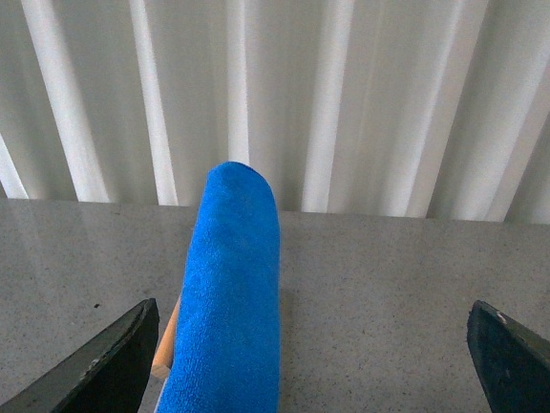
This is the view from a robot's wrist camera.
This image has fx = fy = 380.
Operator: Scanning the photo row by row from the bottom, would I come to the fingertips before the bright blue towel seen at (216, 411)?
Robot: no
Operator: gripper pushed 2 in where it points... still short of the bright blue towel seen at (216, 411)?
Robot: yes
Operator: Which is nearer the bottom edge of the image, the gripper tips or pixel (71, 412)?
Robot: pixel (71, 412)
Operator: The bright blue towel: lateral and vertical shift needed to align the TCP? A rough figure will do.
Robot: left 2 in, down 5 in
